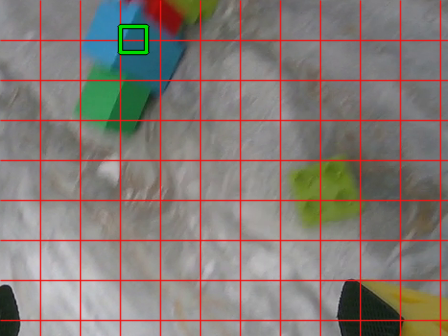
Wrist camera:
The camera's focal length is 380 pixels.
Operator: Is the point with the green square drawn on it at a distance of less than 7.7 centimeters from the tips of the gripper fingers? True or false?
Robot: false
